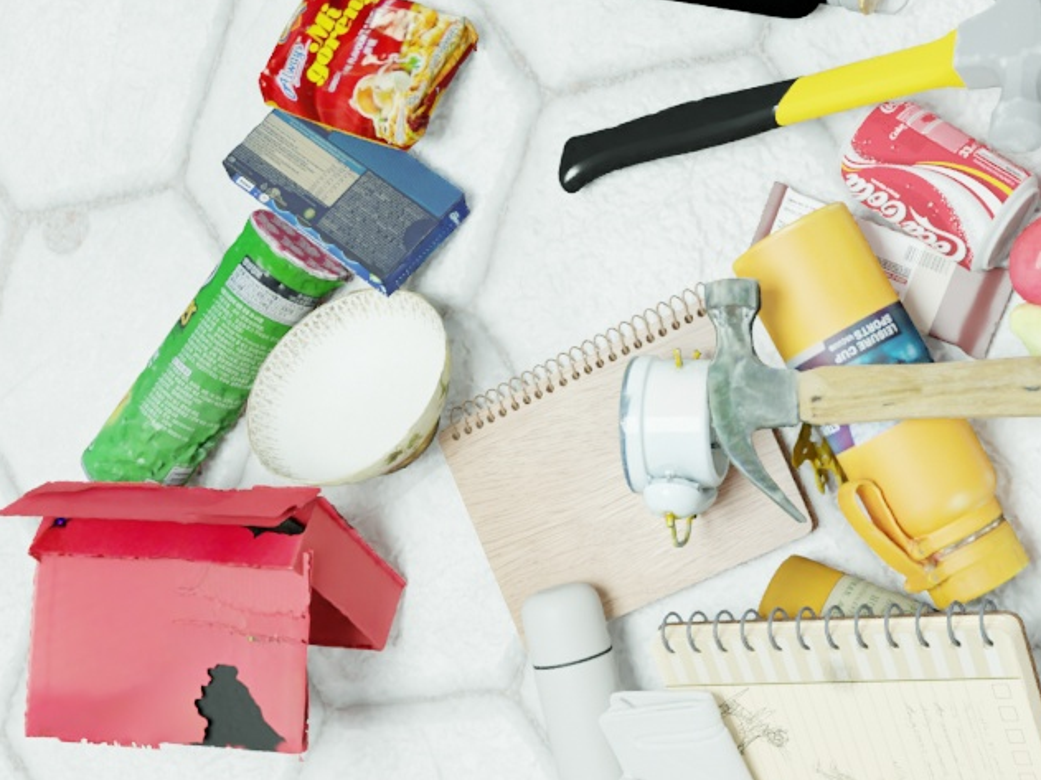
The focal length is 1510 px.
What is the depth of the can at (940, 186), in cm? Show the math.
Opposite edges: (852, 134), (1015, 233)
Physical size across the line of sight ~ 10.9 cm
Size in pixels = sqrt((1015 - 852)**2 + (233 - 134)**2) = 191 px
Depth = focal length * physical size / size in pixels = 1510 * 10.9 / 191 = 86.2 cm
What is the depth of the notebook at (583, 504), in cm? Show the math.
Opposite edges: (489, 567), (779, 435)
Physical size across the line of sight ~ 20.2 cm
Size in pixels = sqrt((779 - 489)**2 + (567 - 435)**2) = 319 px
Depth = focal length * physical size / size in pixels = 1510 * 20.2 / 319 = 95.6 cm
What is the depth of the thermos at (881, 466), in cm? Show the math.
Opposite edges: (784, 226), (981, 597)
Physical size across the line of sight ~ 24.0 cm
Size in pixels = sqrt((981 - 784)**2 + (597 - 226)**2) = 420 px
Depth = focal length * physical size / size in pixels = 1510 * 24.0 / 420 = 86.3 cm
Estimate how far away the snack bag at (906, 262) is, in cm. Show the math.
Opposite edges: (758, 222), (1001, 319)
Physical size across the line of sight ~ 15.5 cm
Size in pixels = sqrt((1001 - 758)**2 + (319 - 222)**2) = 262 px
Depth = focal length * physical size / size in pixels = 1510 * 15.5 / 262 = 89.3 cm
